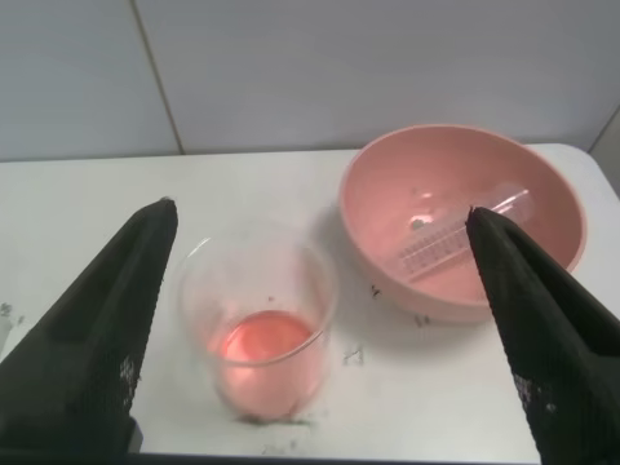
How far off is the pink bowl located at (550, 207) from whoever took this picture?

290mm

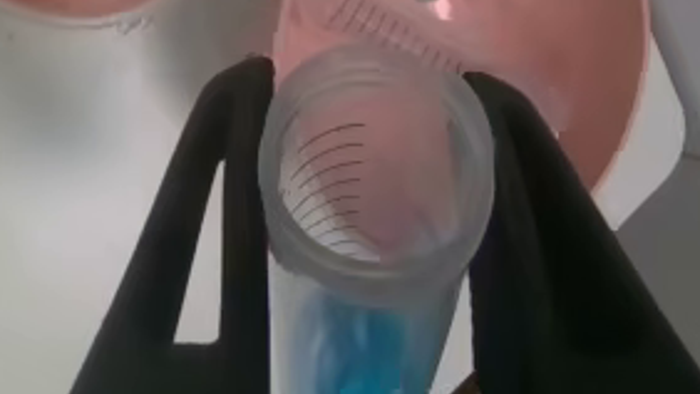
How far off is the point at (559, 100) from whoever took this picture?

324mm

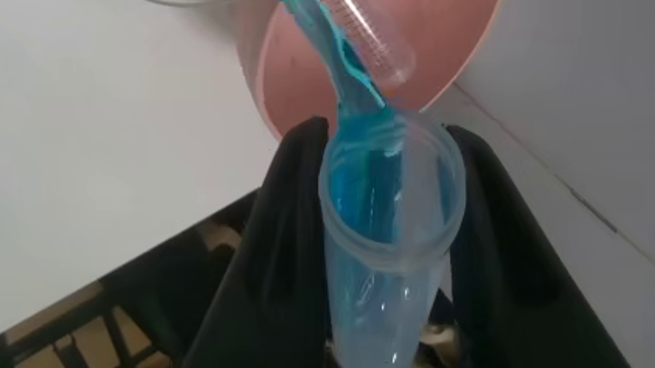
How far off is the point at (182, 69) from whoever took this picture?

278mm

